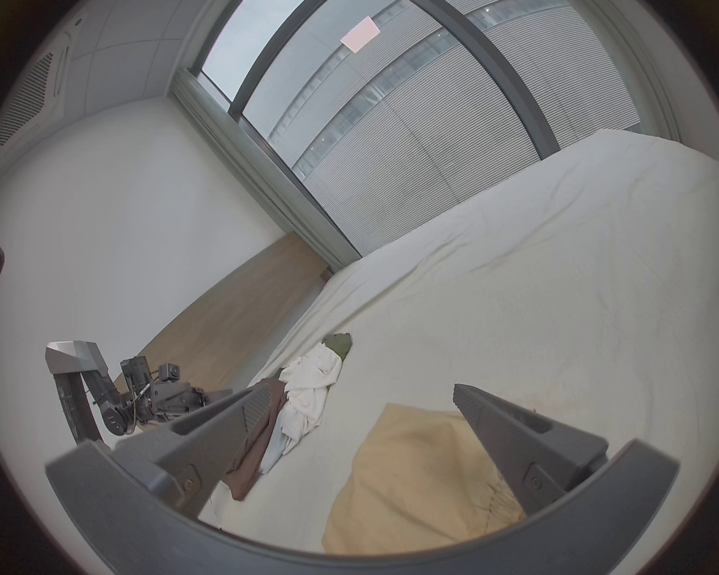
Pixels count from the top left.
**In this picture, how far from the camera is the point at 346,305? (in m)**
0.821 metres

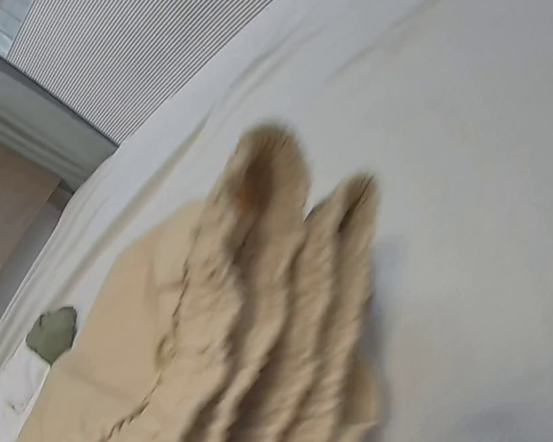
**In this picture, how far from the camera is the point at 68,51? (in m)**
0.981 metres

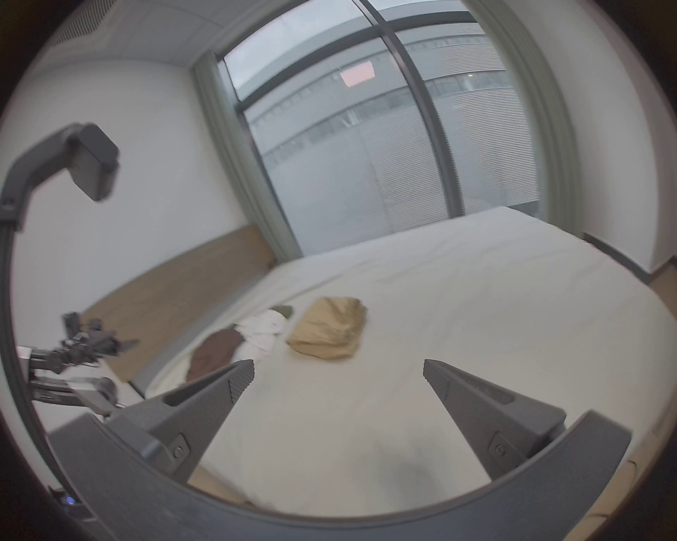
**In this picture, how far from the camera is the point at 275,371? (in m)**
0.491 metres

